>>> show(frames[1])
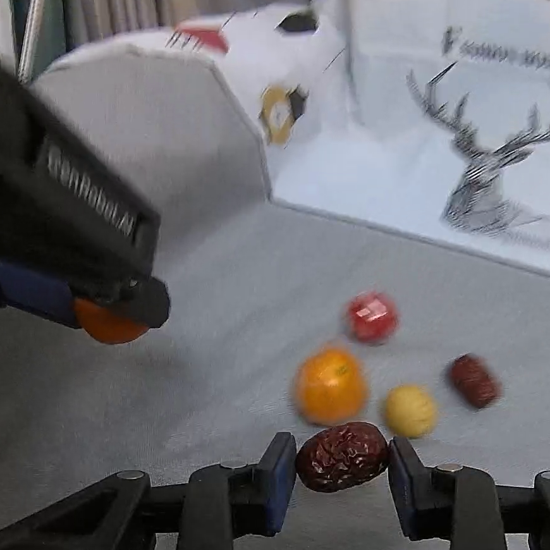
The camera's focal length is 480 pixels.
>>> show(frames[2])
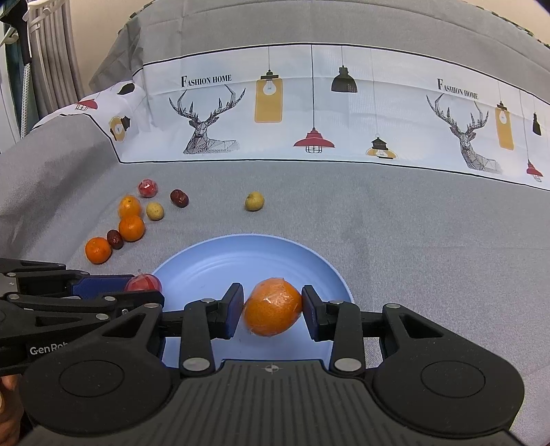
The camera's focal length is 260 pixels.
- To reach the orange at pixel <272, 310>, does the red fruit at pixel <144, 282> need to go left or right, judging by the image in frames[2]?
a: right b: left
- a
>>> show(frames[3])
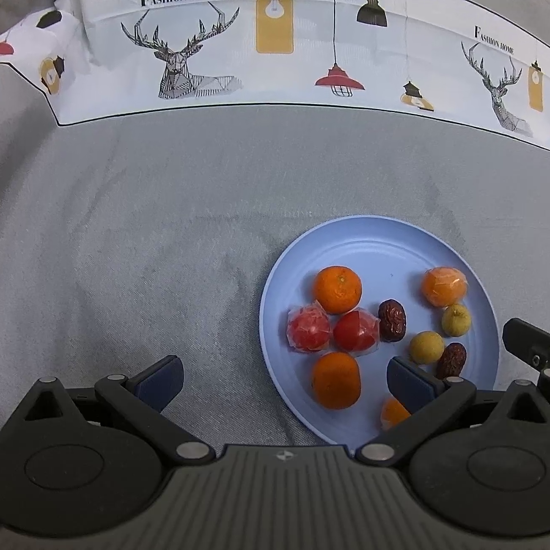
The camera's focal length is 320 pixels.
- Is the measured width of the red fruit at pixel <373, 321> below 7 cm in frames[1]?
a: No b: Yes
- b
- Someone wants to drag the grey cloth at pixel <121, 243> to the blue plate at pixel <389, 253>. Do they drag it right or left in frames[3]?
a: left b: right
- b
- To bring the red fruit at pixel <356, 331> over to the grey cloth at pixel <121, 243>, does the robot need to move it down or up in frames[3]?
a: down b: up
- b
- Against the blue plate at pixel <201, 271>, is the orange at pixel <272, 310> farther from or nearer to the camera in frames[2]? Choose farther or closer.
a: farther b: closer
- b
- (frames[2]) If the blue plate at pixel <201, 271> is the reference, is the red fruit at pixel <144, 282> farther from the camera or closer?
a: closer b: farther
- a
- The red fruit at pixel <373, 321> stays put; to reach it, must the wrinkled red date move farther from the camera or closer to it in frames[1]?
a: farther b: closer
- a
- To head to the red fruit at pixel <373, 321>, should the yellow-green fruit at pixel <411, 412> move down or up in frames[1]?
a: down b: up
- b
